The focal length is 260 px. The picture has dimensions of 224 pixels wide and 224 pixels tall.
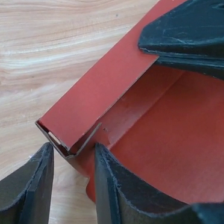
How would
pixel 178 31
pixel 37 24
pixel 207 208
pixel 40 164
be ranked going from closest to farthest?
pixel 207 208 < pixel 40 164 < pixel 178 31 < pixel 37 24

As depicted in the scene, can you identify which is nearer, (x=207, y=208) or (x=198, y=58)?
(x=207, y=208)

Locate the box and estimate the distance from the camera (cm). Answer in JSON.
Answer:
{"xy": [200, 145], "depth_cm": 19.6}

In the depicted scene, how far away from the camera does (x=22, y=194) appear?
0.074 meters

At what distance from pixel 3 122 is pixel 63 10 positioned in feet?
0.386

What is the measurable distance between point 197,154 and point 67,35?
0.146 meters

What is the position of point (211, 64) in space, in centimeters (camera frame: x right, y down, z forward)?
(4.5, -2.2, 12.6)

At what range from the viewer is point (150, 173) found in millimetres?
189

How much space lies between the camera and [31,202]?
0.224ft

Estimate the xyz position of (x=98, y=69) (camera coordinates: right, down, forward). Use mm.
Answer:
(-7, -22, 132)

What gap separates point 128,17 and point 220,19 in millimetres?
128

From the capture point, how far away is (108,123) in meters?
0.197

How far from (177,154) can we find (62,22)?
151 millimetres

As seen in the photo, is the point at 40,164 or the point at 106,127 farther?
the point at 106,127

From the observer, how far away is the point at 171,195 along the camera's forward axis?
18.6cm

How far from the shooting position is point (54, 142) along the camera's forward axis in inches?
5.20

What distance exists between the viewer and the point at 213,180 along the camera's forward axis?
0.620 feet

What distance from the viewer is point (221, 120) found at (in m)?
0.202
